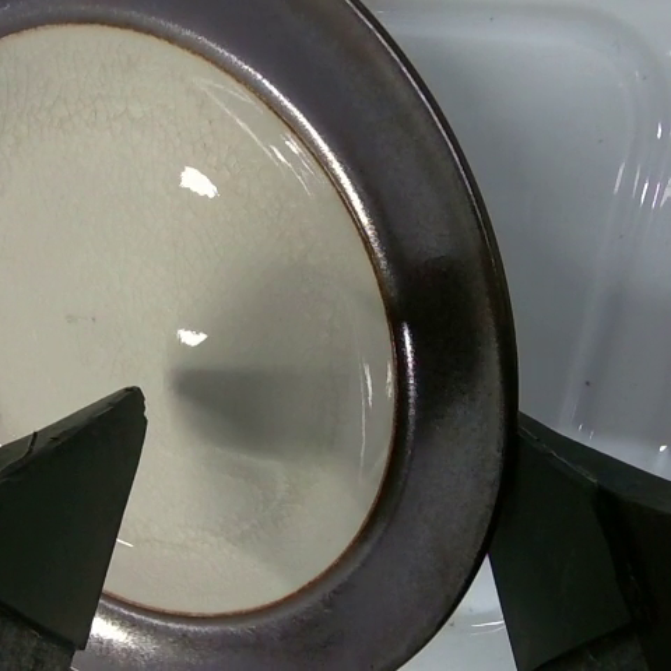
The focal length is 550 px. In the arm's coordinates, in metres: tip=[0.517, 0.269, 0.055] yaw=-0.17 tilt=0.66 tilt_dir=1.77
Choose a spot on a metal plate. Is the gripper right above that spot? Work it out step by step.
Metal plate: at (318, 59)
Where the gripper would land: (299, 400)
Offset right in the picture ≈ 0.012 m
Offset up in the picture ≈ 0.080 m
Picture right, in the arm's axes = (cos(yaw), sin(yaw)) = (cos(-0.17), sin(-0.17)) = (0.986, -0.169)
Picture up, in the arm's axes = (-sin(yaw), cos(yaw)) = (0.169, 0.986)
Move = offset right * picture right + offset up * picture up = 0.012 * (0.986, -0.169) + 0.080 * (0.169, 0.986) = (0.025, 0.077) m
New position = tip + move = (0.517, 0.269) + (0.025, 0.077) = (0.542, 0.346) m
Distance to move = sqrt(0.025^2 + 0.077^2) = 0.081 m
Lined up (within 0.02 m)? 0.081 >= 0.02, so no
